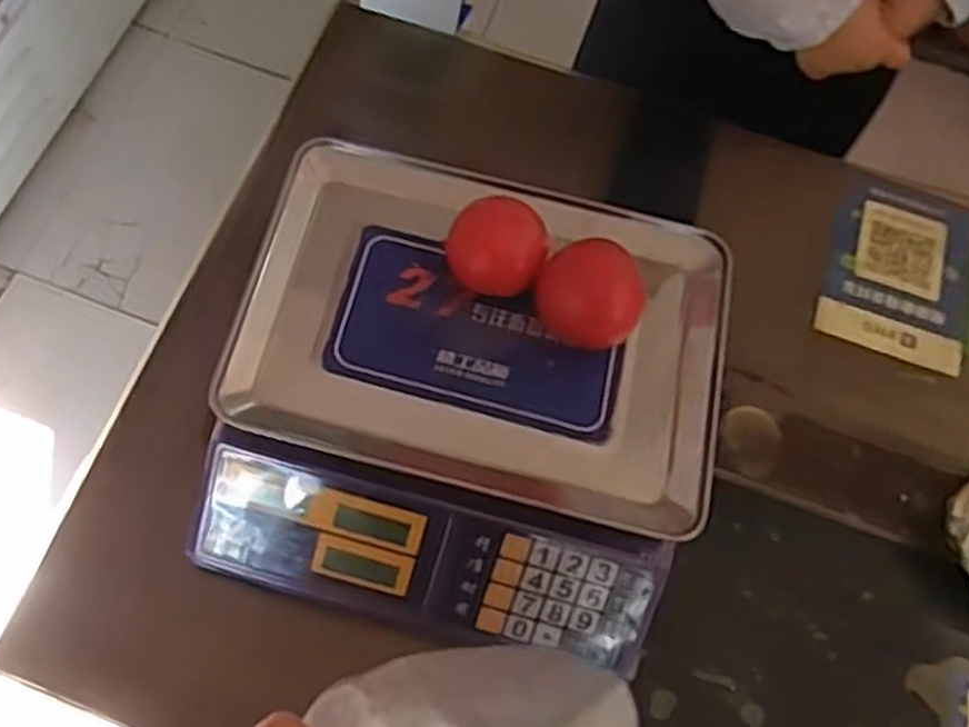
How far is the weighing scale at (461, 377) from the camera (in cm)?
64.2
